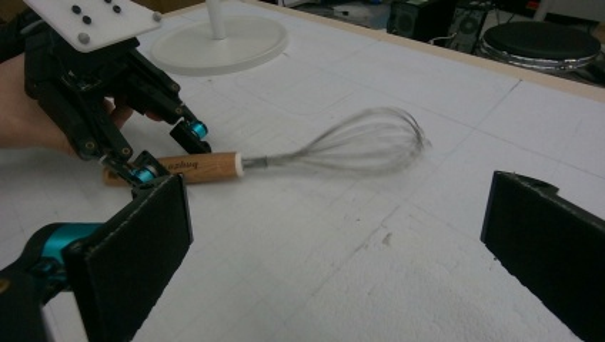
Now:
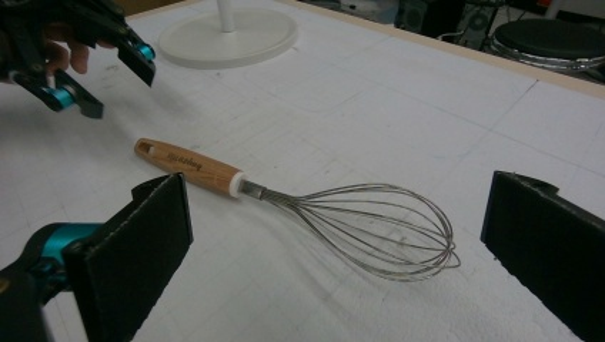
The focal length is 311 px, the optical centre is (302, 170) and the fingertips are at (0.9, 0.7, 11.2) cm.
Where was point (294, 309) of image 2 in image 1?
[283, 305]
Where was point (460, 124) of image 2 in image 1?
[445, 124]
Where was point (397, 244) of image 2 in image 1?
[383, 239]
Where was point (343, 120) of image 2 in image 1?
[331, 122]
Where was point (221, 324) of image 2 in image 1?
[212, 320]
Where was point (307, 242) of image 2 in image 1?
[296, 241]
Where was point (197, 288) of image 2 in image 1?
[189, 287]
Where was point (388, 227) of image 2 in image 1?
[375, 224]
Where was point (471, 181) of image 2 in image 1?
[456, 179]
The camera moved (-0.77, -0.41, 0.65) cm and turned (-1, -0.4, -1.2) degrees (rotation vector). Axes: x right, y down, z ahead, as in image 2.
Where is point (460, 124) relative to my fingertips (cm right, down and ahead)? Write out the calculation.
In image 1: (445, 124)
Lens distortion: small
With the camera's turn undone = (445, 124) rotated by (1, 0.4, 1.2) degrees = (449, 121)
Shift in x = 449 - 460 = -11 px
Pixels from centre = 449 - 302 = 147 px
Depth = (focal length * move right - pixels from centre * move ahead) / shift = (311 * (-0.77) - 147 * 0.65) / (-11) = (-239.47 - 95.55) / (-11) = -335.02 / (-11) = 30.5 cm
Right of the camera = (x - centre x) * depth / focal length = (460 - 302) * 30.5 / 311 = 15.5 cm
Down from the camera = (y - centre y) * depth / focal length = (124 - 170) * 30.5 / 311 = -4.5 cm
Offset = (right, down, depth) - fingertips = (15.5, -4.5, 30.5) - (0.9, 0.7, 11.2) = (14.6, -5.2, 19.3) cm
Between the fingers? no
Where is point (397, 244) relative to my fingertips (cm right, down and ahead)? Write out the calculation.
In image 1: (383, 239)
Lens distortion: small, but the shift is too small to rely on once the turn is undone
Estimated depth ≈ 20.8 cm
Right of the camera = (x - centre x) * depth / focal length = (397 - 302) * 20.8 / 311 = 6.4 cm
Down from the camera = (y - centre y) * depth / focal length = (244 - 170) * 20.8 / 311 = 4.9 cm
Offset = (right, down, depth) - fingertips = (6.4, 4.9, 20.8) - (0.9, 0.7, 11.2) = (5.5, 4.2, 9.6) cm
Between the fingers? no
